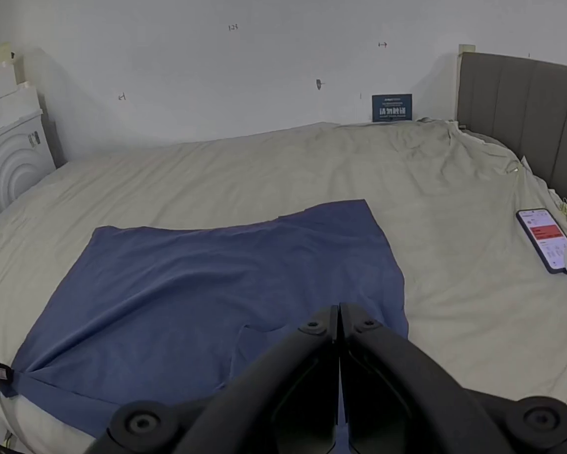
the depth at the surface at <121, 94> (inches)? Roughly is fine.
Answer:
About 46 in.
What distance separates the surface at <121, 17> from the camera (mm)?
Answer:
About 954 mm.
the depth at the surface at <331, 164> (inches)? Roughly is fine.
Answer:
About 29 in.
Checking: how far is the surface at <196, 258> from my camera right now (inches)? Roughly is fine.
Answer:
About 20 in.
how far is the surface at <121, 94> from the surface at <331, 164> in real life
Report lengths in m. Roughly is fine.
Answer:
About 1.16 m.
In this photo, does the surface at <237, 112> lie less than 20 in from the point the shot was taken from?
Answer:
Nope.
